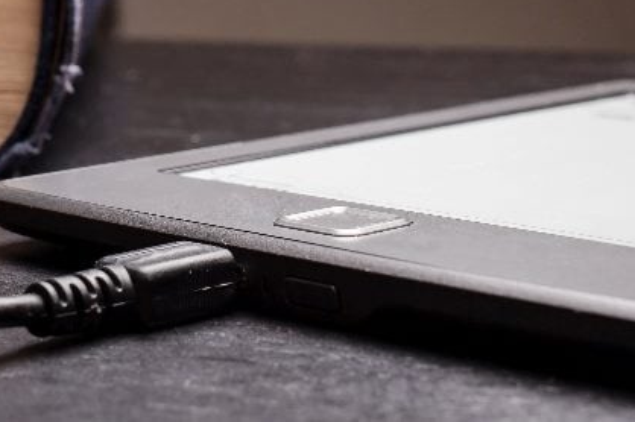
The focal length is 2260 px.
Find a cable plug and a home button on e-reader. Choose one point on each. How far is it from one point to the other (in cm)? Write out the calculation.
Cable plug: at (139, 290), depth ≈ 29.2 cm
Home button on e-reader: at (342, 220), depth ≈ 30.3 cm
Difference across the image ≈ 2.9 cm
Depth difference = 30.3 - 29.2 = 1.1 cm
Distance = sqrt(difference across the image^2 + depth difference^2) = sqrt(2.9^2 + 1.1^2) = 3.1 cm
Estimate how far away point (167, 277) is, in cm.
29.3
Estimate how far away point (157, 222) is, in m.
0.315
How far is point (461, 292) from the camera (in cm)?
27.5
